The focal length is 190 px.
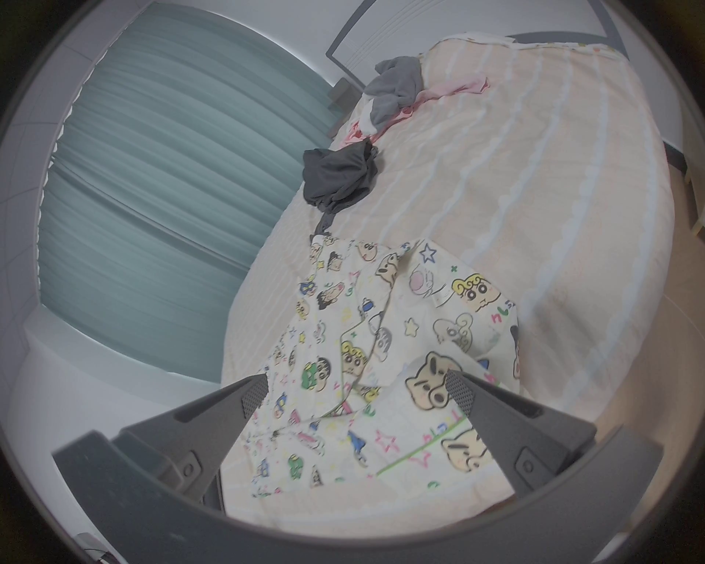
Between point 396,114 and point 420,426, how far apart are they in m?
0.704

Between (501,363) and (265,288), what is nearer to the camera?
(501,363)

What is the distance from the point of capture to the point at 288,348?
0.400m

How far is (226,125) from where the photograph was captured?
3.147 ft

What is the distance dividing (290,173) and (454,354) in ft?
5.328

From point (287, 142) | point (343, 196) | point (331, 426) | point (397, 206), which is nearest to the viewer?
point (331, 426)

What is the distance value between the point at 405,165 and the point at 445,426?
16.65 inches

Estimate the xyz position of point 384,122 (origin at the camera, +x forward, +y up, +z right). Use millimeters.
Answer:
(481, 498, 103)

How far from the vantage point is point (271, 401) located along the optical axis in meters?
0.376

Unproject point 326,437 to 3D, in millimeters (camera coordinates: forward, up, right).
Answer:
(212, -209, -35)

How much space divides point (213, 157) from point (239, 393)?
1.663 metres

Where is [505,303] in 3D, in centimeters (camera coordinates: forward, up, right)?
(14.2, -2.0, 13.9)

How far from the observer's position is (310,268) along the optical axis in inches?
18.21

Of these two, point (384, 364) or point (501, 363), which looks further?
point (384, 364)

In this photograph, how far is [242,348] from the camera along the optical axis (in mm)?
697

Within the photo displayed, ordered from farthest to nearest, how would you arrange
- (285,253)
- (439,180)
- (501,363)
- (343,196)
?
(285,253) → (343,196) → (439,180) → (501,363)

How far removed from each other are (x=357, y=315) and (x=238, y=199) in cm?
148.4

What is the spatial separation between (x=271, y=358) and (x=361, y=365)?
315mm

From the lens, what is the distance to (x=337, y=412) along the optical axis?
0.220 metres

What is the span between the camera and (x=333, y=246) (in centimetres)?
39.5

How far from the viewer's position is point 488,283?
0.160 m

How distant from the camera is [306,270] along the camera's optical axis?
48.9 cm

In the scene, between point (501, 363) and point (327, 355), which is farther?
point (327, 355)
